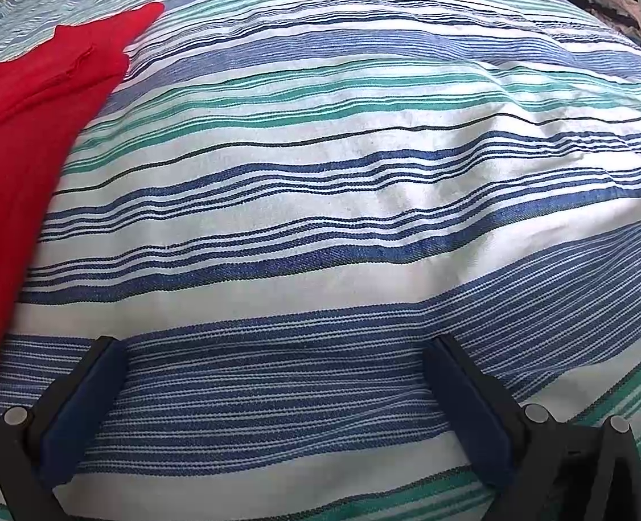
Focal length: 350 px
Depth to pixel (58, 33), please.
That's 28.5 centimetres.
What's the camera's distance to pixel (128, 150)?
Approximately 14.0 centimetres.
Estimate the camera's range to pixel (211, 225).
Roughly 11.5 centimetres from the viewpoint.
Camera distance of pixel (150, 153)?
Roughly 13.7 centimetres from the viewpoint.
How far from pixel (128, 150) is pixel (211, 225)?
Approximately 7.0 centimetres.
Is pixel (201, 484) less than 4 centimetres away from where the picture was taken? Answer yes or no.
No
